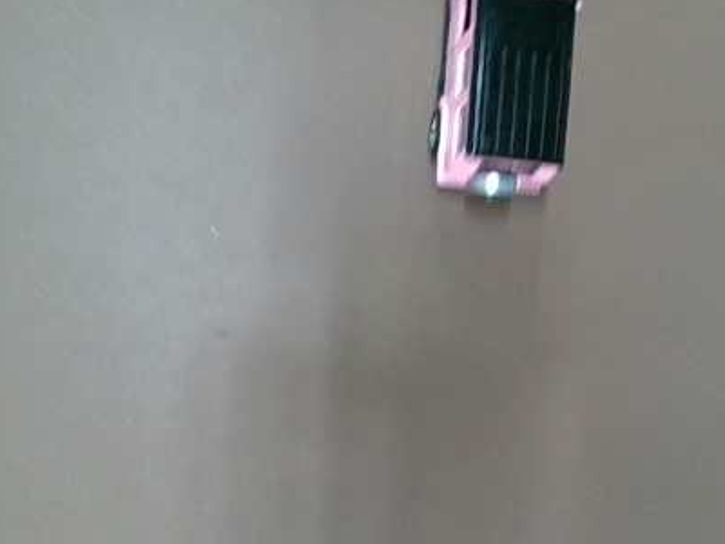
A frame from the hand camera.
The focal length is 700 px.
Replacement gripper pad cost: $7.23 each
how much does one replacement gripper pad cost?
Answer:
$7.23 each
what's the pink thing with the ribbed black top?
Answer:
It looks like a toy car, partly cut off by the top of the frame.
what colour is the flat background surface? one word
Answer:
Grey
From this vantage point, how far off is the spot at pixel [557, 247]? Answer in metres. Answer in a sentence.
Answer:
Its depth is about 0.332 metres.
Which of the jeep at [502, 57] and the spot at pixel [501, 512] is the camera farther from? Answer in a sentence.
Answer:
I think the spot at pixel [501, 512].
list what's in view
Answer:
a toy vehicle on a plain surface
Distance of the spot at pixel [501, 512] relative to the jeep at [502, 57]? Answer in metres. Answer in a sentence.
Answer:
My estimate is 0.209 metres.
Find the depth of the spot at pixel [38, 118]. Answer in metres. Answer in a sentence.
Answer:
The camera is 0.310 metres from the spot at pixel [38, 118].
